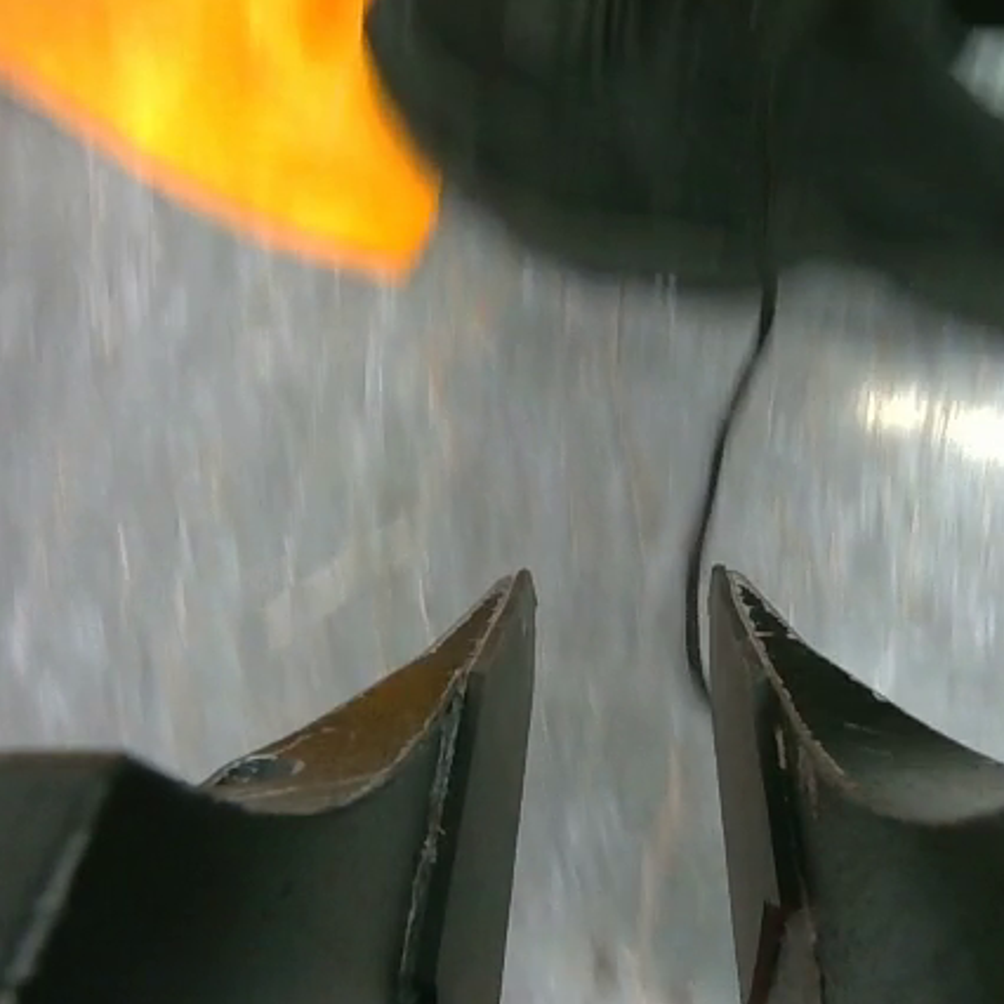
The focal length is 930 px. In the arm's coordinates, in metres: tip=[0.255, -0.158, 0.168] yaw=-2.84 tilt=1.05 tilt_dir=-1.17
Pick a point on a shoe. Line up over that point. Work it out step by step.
Shoe: pixel (715, 104)
Spot straight below the gripper: (705, 615)
Error right in the picture ≈ 0.012 m
Error up in the picture ≈ 0.130 m
Picture right, in the arm's axes = (cos(yaw), sin(yaw)) = (cos(-2.84), sin(-2.84)) = (-0.955, -0.297)
Picture up, in the arm's axes = (-sin(yaw), cos(yaw)) = (0.297, -0.955)
Move = error right × picture right + error up × picture up = 0.012 × (-0.955, -0.297) + 0.130 × (0.297, -0.955) = (0.027, -0.128) m
New position = tip + move = (0.255, -0.158) + (0.027, -0.128) = (0.282, -0.286) m
Length of the move = √(0.027² + (-0.128)²) = 0.131 m
Already lined up (within 0.02 m)? 0.131 ≥ 0.02, so no
